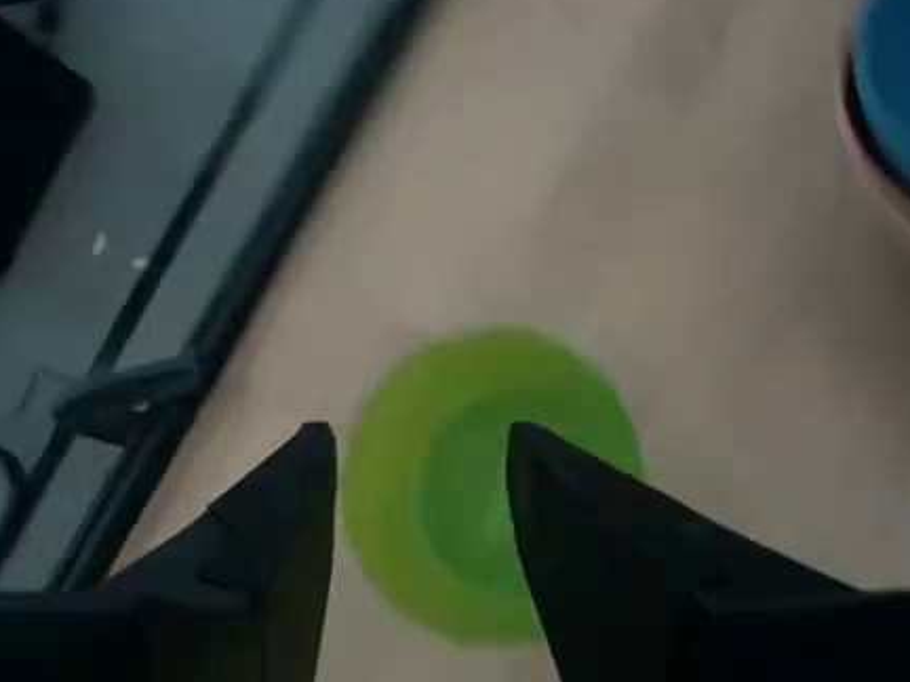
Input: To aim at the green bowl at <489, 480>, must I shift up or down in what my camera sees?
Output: down
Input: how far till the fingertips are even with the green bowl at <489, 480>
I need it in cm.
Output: 15.3 centimeters
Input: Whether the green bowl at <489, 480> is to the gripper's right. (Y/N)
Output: Y
